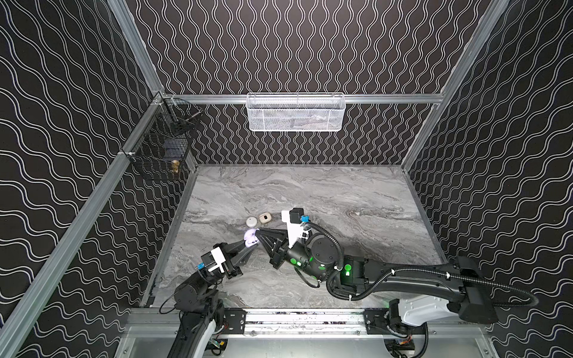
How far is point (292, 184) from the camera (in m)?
1.15
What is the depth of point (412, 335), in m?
0.73
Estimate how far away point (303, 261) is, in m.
0.52
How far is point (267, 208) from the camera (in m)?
1.05
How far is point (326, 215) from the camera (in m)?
1.04
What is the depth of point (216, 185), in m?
1.15
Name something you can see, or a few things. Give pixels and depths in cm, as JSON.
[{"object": "brass object in basket", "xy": [175, 163], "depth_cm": 83.4}]
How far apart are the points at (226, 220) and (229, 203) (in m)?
0.09
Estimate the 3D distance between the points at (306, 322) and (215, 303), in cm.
33.7
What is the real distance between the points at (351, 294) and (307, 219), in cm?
19.1
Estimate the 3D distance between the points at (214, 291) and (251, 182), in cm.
62.6
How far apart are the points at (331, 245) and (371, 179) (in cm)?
80.5
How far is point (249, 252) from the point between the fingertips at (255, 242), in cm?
3.3
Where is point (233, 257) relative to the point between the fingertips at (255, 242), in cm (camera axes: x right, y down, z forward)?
-5.3, 3.0, -2.8
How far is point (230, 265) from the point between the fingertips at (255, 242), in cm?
8.4
